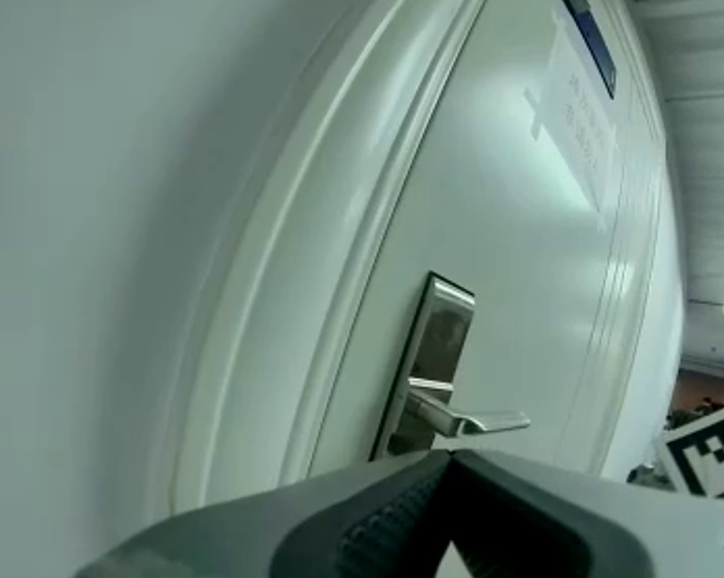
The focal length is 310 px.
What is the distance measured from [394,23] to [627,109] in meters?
0.790

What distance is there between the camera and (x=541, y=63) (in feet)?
1.129

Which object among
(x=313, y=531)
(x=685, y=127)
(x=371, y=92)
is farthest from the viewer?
(x=685, y=127)

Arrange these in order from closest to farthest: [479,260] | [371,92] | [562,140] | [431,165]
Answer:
[371,92]
[431,165]
[479,260]
[562,140]

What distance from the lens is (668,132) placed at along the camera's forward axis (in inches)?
38.35

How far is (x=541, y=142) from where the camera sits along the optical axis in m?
0.364

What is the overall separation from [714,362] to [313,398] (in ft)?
19.620

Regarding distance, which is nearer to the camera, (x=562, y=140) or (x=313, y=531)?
(x=313, y=531)

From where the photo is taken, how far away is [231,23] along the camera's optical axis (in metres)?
0.165

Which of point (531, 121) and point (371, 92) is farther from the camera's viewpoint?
point (531, 121)

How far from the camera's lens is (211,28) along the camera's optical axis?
0.525 feet

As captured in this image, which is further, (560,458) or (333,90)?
(560,458)

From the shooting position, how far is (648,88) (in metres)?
0.627

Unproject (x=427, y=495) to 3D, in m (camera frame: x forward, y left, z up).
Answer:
(0.080, -0.016, -0.060)

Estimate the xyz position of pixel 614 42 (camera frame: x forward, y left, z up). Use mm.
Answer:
(496, -593, 635)

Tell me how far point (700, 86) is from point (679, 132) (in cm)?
31.8

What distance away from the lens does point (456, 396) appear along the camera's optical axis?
1.120ft

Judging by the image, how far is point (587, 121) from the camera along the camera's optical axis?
437 mm

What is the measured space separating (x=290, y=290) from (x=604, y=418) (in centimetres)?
97.4

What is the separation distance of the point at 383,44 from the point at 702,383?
19.577ft

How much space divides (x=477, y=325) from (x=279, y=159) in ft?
0.881

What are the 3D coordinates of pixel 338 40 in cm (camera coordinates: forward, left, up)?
(19.2, 2.5, 17.5)

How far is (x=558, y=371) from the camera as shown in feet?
1.578
